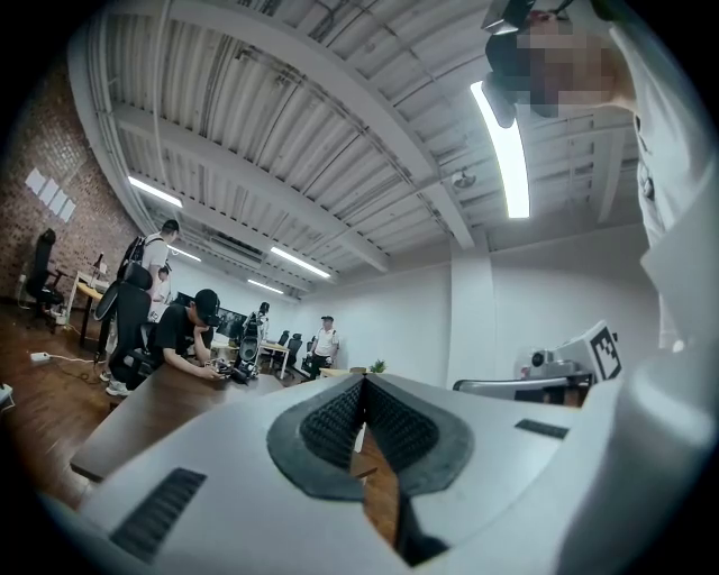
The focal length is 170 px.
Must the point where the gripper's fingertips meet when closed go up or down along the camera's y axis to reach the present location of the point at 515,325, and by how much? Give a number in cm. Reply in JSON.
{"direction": "down", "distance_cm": 37.1}

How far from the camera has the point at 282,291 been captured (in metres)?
5.418

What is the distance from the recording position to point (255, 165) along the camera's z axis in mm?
1722

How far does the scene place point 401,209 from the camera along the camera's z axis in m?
2.199

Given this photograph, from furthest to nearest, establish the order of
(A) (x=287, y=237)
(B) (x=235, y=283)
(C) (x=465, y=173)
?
(B) (x=235, y=283), (A) (x=287, y=237), (C) (x=465, y=173)

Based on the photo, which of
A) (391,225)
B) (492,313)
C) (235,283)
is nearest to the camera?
(492,313)

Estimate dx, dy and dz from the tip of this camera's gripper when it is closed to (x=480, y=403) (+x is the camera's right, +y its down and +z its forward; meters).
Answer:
(0.045, -0.003, -0.053)

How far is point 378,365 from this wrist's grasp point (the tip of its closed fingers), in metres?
2.341

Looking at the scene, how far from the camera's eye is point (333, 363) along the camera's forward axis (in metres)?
3.494

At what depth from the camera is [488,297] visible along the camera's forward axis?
173.1 cm

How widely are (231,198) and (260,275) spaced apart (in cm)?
328.7

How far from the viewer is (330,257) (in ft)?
12.529

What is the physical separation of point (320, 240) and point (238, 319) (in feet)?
14.124

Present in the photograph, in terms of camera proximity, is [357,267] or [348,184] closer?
[348,184]

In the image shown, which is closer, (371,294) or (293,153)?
(293,153)

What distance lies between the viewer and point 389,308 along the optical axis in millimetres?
2999

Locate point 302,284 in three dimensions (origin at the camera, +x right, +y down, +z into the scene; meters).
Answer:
(-1.880, -0.135, 5.376)

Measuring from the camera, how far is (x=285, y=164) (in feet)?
5.756

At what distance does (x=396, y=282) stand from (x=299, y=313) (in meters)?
3.616

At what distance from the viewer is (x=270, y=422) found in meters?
0.056

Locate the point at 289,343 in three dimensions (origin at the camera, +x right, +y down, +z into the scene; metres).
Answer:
(-1.882, 1.442, 4.195)

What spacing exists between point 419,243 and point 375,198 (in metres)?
1.178

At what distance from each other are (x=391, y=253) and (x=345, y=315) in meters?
1.676

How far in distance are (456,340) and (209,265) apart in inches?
254.94

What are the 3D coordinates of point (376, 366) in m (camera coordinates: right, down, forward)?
(0.226, 1.069, 2.199)

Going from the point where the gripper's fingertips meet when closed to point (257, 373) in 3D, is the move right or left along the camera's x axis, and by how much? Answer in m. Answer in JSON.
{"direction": "left", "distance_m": 0.780}
